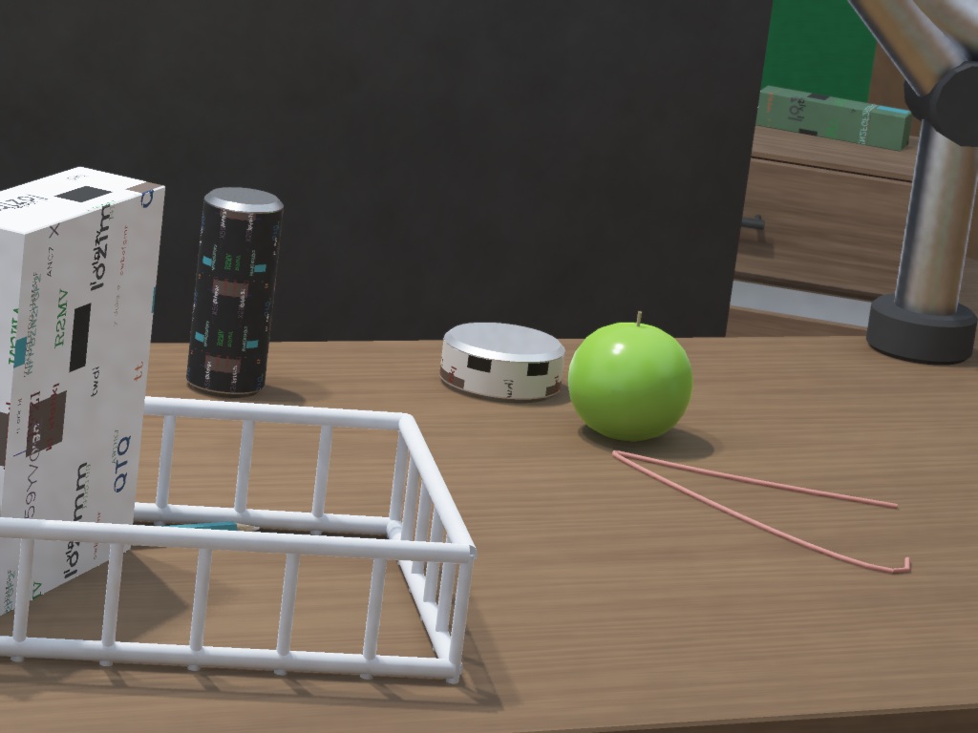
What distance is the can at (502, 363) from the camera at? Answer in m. 2.47 meters
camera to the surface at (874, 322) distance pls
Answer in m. 2.72 meters
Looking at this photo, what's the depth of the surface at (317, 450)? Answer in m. 2.32 meters
